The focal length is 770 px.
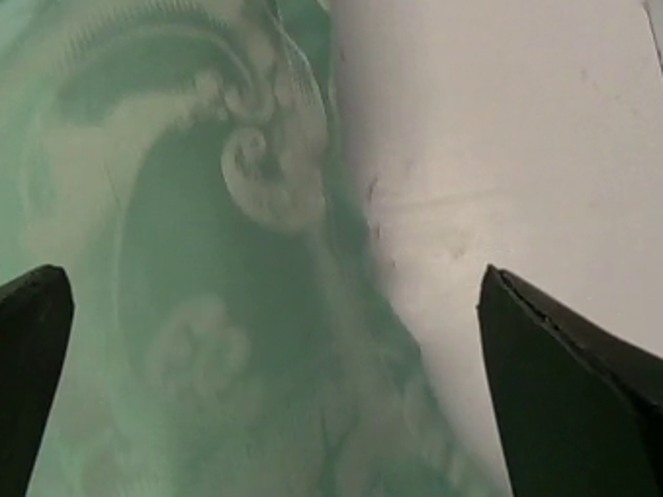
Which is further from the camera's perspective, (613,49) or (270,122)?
(613,49)

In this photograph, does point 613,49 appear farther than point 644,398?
Yes

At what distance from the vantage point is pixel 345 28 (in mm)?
444

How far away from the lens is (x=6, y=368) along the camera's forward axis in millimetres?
118

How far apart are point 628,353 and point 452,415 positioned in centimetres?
30.9

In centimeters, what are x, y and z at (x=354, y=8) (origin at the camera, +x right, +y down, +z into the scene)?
(1.4, -14.1, 44.5)

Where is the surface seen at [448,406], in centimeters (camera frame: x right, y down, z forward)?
(6.0, 8.1, 40.4)

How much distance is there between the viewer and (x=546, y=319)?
116mm

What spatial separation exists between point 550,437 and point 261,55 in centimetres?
22.7

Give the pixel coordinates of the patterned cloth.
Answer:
(171,212)

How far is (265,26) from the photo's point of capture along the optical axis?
0.31 meters

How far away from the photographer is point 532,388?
4.69 inches

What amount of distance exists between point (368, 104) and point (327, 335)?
0.19 metres

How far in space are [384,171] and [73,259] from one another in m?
0.21

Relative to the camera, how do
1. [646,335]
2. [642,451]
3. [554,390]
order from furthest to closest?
[646,335], [554,390], [642,451]

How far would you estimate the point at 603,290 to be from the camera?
1.328ft

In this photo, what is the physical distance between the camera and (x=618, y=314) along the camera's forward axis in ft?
1.32

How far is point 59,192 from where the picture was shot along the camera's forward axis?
262 mm
